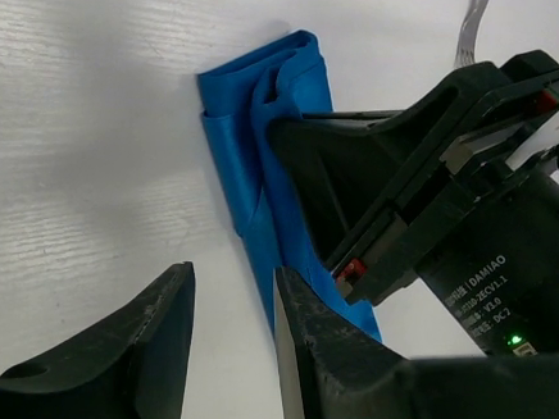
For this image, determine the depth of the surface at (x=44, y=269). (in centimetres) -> About 21.3 centimetres.
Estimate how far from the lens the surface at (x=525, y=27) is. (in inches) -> I'd estimate 18.6 inches.
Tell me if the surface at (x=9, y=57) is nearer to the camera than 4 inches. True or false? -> False.
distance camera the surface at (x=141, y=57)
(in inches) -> Estimated at 8.7 inches.
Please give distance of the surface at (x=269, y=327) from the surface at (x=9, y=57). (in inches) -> Best guess: 8.5 inches.
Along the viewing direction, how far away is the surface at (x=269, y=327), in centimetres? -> Around 32.3 centimetres.
